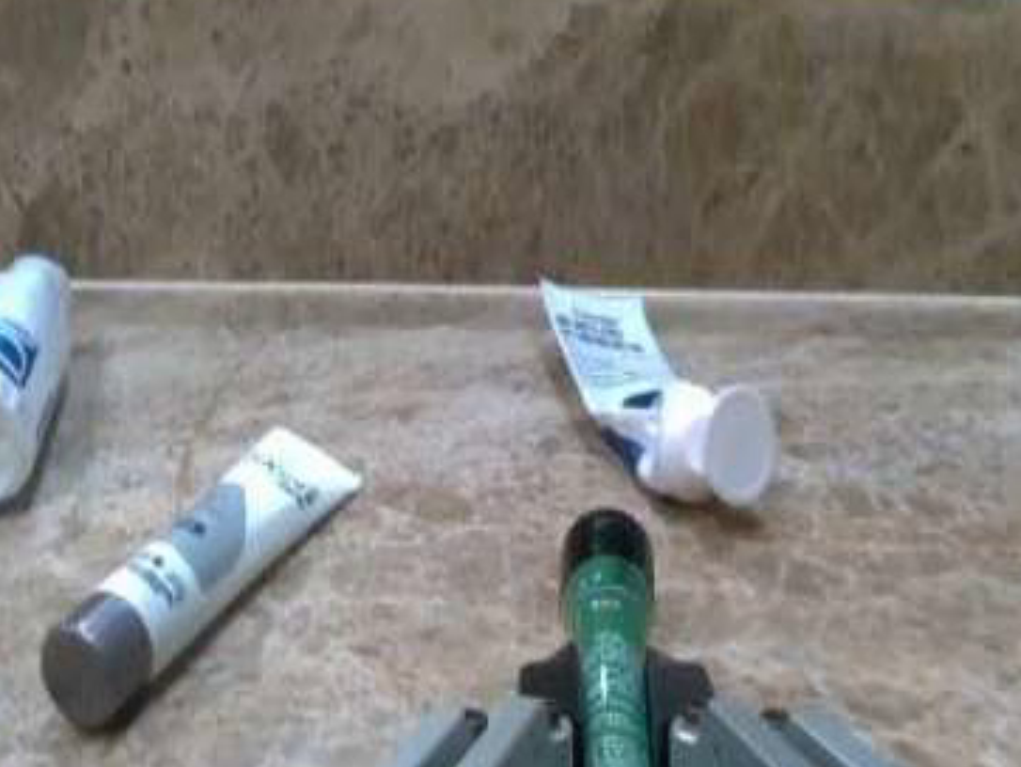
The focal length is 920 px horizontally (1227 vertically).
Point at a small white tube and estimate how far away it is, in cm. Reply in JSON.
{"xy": [176, 585], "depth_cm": 23.3}
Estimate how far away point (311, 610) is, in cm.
25.9
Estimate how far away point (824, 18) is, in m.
0.448
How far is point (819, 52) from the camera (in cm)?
45.2
